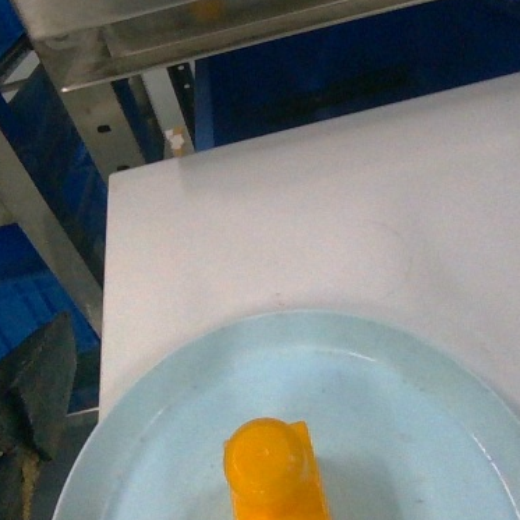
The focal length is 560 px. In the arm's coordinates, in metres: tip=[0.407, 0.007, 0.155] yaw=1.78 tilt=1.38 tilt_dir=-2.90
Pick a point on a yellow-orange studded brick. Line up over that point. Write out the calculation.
Yellow-orange studded brick: at (275, 481)
Where the gripper would land: below the image
Gap right in the image ≈ -0.020 m
Gap up in the image ≈ 0.011 m
Image right, in the arm's axes = (cos(yaw), sin(yaw)) = (cos(1.78), sin(1.78)) = (-0.208, 0.978)
Image up, in the arm's axes = (-sin(yaw), cos(yaw)) = (-0.978, -0.208)
Move = gap right · image right + gap up · image up = -0.020 · (-0.208, 0.978) + 0.011 · (-0.978, -0.208) = (-0.007, -0.022) m
Goal = tip + move = (0.407, 0.007) + (-0.007, -0.022) = (0.400, -0.015) m
Distance to move = √((-0.007)² + (-0.022)²) = 0.023 m
Lined up before moving (within 0.02 m)? 0.023 ≥ 0.02, so no
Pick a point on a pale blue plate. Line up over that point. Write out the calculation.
Pale blue plate: at (423, 427)
Where the gripper would land: below the image
Gap right in the image ≈ 0.032 m
Gap up in the image ≈ 0.050 m
Image right, in the arm's axes = (cos(yaw), sin(yaw)) = (cos(1.78), sin(1.78)) = (-0.208, 0.978)
Image up, in the arm's axes = (-sin(yaw), cos(yaw)) = (-0.978, -0.208)
Move = gap right · image right + gap up · image up = 0.032 · (-0.208, 0.978) + 0.050 · (-0.978, -0.208) = (-0.056, 0.021) m
Goal = tip + move = (0.407, 0.007) + (-0.056, 0.021) = (0.351, 0.028) m
Distance to move = √((-0.056)² + 0.021²) = 0.060 m
Lined up before moving (within 0.02 m)? 0.060 ≥ 0.02, so no
